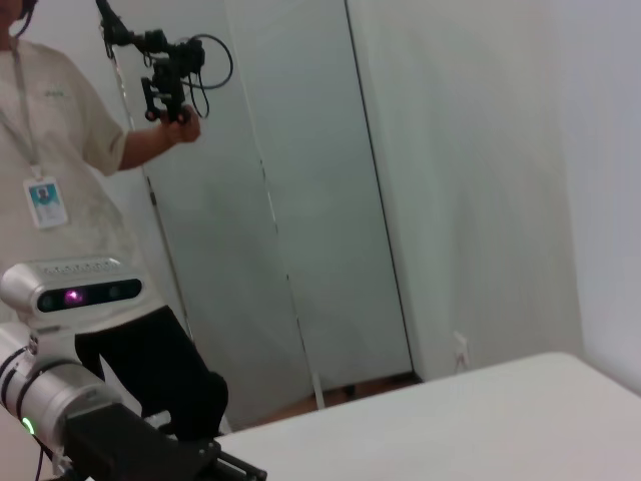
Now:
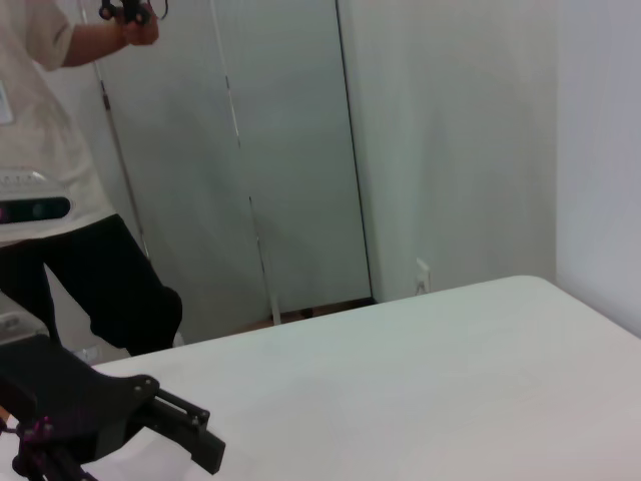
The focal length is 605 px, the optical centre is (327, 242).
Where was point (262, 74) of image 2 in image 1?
[295, 162]
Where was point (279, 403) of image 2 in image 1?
out of view
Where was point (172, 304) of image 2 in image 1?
[219, 389]
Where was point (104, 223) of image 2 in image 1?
[156, 314]
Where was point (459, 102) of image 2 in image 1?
[481, 183]
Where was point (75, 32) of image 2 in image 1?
[128, 139]
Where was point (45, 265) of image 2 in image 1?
[100, 355]
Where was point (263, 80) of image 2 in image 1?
[297, 168]
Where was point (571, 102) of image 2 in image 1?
[578, 190]
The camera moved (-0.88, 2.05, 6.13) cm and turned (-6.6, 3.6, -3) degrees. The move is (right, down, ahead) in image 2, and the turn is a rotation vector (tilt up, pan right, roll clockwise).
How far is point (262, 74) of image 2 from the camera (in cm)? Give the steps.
Same point in image 1: (295, 162)
Lens distortion: small
With the camera's turn undone = (295, 162) rotated by (6.6, -3.6, 3) degrees = (262, 86)
Parallax in y = 86 - 74 = 12 px
Pixels from centre = 86 - 242 = -156 px
Depth = (focal length * move down - pixels from centre * move ahead) / parallax = (605 * 2.05 - (-156) * 6.13) / 12 = (1240.25 - (-956.28)) / 12 = 2196.53 / 12 = 183.0 cm
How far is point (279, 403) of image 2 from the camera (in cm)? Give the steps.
Same point in image 1: out of view, so can't triangulate
Depth ≈ 57.6 cm
